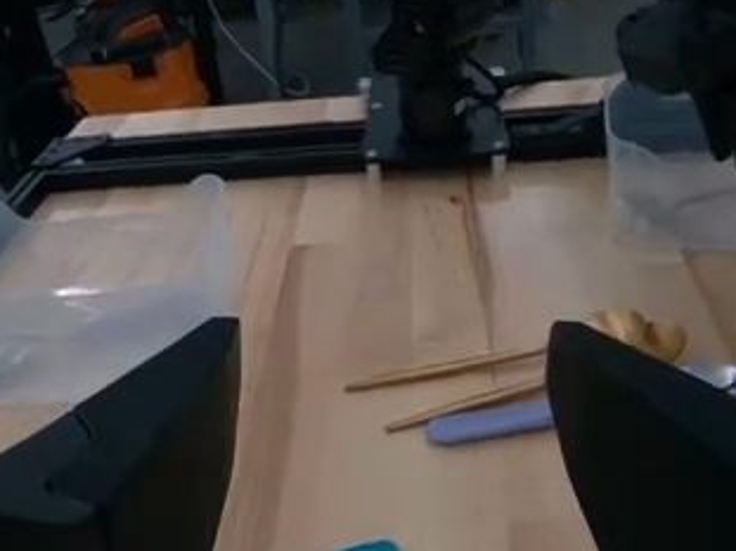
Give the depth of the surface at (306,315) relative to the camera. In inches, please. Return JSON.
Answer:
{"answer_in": 20.2}
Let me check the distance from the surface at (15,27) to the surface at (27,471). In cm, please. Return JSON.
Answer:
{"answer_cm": 323.9}
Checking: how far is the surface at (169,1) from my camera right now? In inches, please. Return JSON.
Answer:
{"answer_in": 108.4}
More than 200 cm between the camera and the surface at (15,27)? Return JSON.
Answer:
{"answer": true}
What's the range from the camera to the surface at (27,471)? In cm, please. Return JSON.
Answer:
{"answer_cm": 6.3}
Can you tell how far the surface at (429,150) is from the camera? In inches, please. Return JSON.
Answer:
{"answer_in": 25.9}
